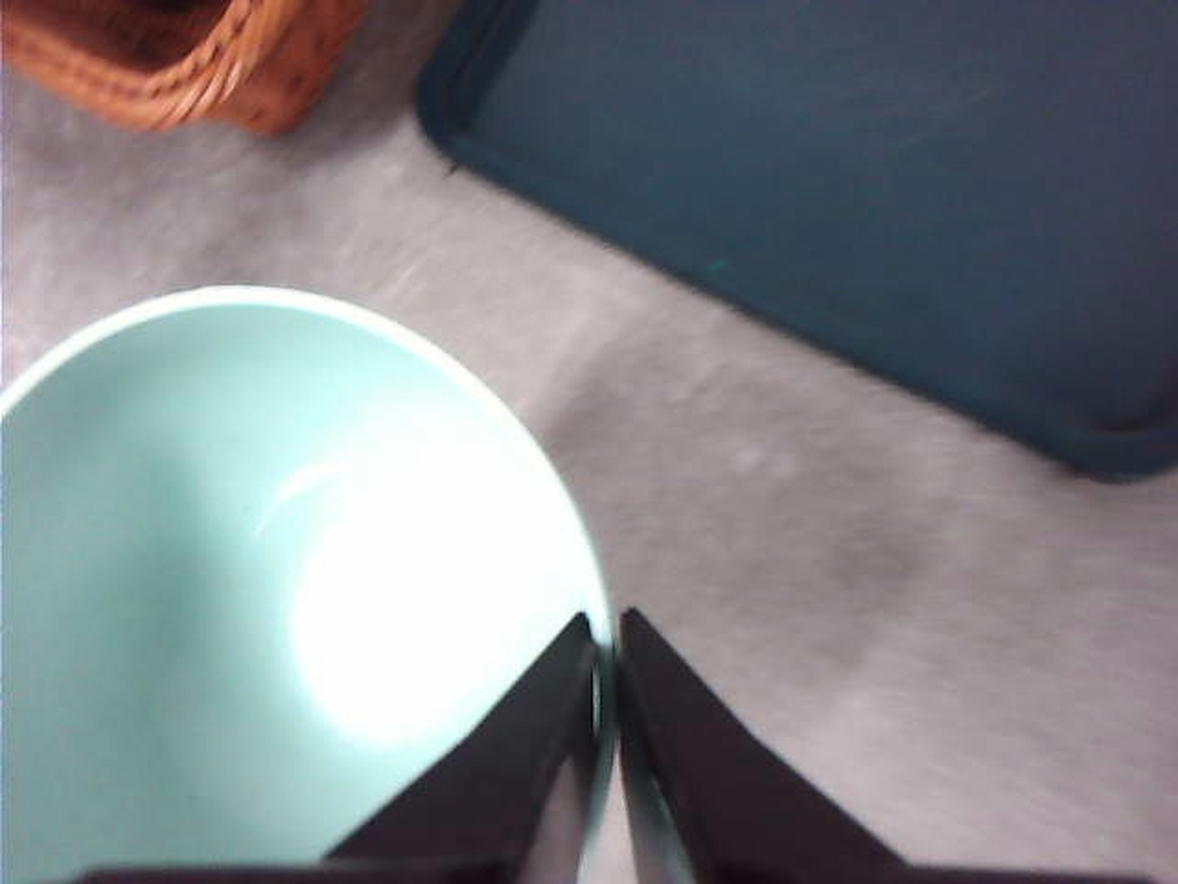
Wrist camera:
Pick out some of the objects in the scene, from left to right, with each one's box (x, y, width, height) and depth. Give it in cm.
brown woven basket: [2, 0, 366, 133], 24.8 cm
dark blue tray: [418, 0, 760, 477], 24.6 cm

